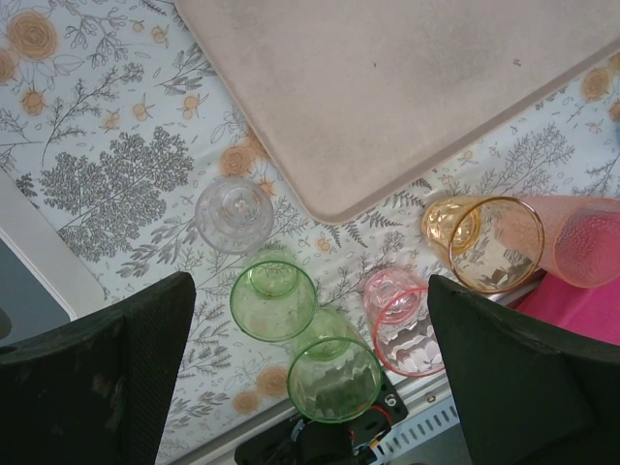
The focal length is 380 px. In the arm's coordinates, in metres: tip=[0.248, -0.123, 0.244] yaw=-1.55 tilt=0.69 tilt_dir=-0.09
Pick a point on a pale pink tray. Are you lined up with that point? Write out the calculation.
Pale pink tray: pixel (358, 92)
Going straight down, the gripper lands at: (291, 209)
Error right in the picture ≈ 0.065 m
Error up in the picture ≈ 0.112 m
Picture right, in the arm's axes = (cos(yaw), sin(yaw)) = (cos(-1.55), sin(-1.55)) = (0.021, -1.000)
Picture up, in the arm's axes = (-sin(yaw), cos(yaw)) = (1.000, 0.021)
Move = error right × picture right + error up × picture up = 0.065 × (0.021, -1.000) + 0.112 × (1.000, 0.021) = (0.113, -0.063) m
New position = tip + move = (0.248, -0.123) + (0.113, -0.063) = (0.361, -0.186) m
Length of the move = √(0.113² + (-0.063)²) = 0.129 m
Lined up (within 0.02 m)? 0.129 ≥ 0.02, so no
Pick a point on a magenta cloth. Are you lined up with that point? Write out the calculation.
Magenta cloth: pixel (588, 312)
Going straight down, the gripper lands at: (291, 209)
Error right in the picture ≈ 0.296 m
Error up in the picture ≈ -0.102 m
Picture right, in the arm's axes = (cos(yaw), sin(yaw)) = (cos(-1.55), sin(-1.55)) = (0.021, -1.000)
Picture up, in the arm's axes = (-sin(yaw), cos(yaw)) = (1.000, 0.021)
Move = error right × picture right + error up × picture up = 0.296 × (0.021, -1.000) + (-0.102) × (1.000, 0.021) = (-0.096, -0.298) m
New position = tip + move = (0.248, -0.123) + (-0.096, -0.298) = (0.152, -0.421) m
Length of the move = √((-0.096)² + (-0.298)²) = 0.313 m
Lined up (within 0.02 m)? 0.313 ≥ 0.02, so no
